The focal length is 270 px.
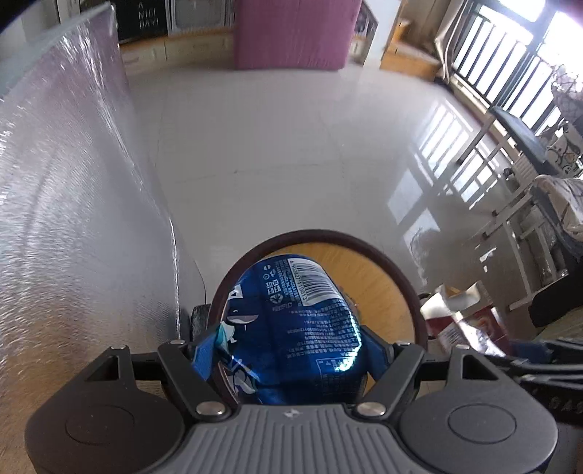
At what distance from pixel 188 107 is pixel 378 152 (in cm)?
99.3

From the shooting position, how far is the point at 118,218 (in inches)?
9.90

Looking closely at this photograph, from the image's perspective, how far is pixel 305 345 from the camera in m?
0.112

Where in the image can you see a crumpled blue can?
(292, 328)

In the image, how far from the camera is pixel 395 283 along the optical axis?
0.329 m

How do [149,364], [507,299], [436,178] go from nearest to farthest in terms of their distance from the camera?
[149,364]
[507,299]
[436,178]

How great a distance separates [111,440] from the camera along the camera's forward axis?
0.142ft

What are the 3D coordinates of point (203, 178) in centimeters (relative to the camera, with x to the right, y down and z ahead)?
(-34.5, -34.0, 98.1)

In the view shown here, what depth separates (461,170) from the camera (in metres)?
1.277

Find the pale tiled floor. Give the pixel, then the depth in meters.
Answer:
(292,146), 1.116 meters

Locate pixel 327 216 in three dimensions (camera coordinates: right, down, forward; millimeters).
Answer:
(130, -182, 983)

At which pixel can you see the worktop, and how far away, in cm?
(69, 204), 15.5 cm

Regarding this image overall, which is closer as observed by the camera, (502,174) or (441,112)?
(502,174)

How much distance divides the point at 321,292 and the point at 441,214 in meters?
1.188

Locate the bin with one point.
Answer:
(408, 288)

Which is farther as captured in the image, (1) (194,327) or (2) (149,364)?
(1) (194,327)

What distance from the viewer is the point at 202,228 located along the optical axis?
0.892 m

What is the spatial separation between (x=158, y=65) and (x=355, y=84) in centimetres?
135.3

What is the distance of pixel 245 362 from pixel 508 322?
4.235 feet

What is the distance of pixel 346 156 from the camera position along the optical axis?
3.736 ft

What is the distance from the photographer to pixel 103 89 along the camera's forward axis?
0.651 ft
